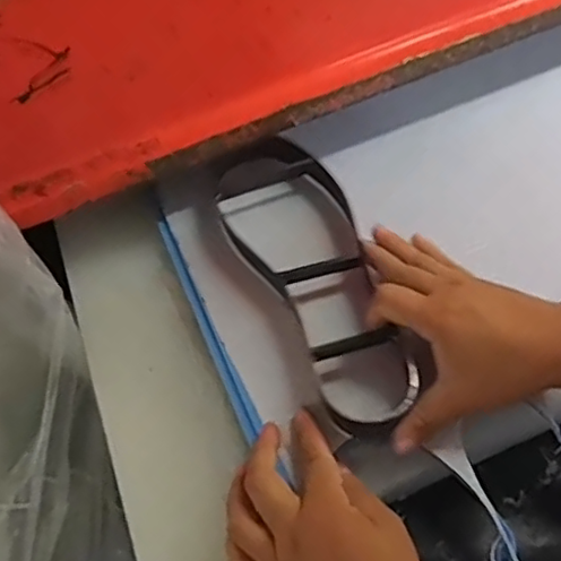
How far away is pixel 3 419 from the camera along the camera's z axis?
1.693ft

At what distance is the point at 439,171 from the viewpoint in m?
0.651

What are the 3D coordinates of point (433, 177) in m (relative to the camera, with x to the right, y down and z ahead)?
(0.149, -0.101, 0.648)

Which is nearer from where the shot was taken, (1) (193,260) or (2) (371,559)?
(2) (371,559)

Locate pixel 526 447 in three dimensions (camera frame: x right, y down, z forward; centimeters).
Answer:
(17.4, 11.7, 47.2)

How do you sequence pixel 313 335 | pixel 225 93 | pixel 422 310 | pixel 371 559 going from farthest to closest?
pixel 225 93 > pixel 313 335 > pixel 422 310 > pixel 371 559

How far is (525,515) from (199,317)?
26.9 cm

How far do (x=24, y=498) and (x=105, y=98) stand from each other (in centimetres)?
29.5

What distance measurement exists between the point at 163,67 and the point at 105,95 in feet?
0.150

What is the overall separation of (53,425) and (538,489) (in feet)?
1.163

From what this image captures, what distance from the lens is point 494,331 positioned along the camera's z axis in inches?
16.07

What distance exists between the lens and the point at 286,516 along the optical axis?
39.8cm

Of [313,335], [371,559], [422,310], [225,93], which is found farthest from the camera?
[225,93]

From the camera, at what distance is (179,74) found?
500 mm

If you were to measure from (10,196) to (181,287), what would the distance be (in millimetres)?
143

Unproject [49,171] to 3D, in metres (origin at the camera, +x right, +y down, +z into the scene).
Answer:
(-0.173, -0.082, 0.517)

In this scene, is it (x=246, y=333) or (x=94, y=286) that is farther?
(x=94, y=286)

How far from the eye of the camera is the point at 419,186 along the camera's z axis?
0.645 meters

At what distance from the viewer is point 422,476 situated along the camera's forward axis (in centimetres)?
45.9

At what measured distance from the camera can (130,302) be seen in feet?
1.817

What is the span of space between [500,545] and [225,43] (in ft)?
1.269

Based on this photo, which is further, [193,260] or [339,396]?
[193,260]

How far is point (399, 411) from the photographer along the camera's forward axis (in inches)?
16.55
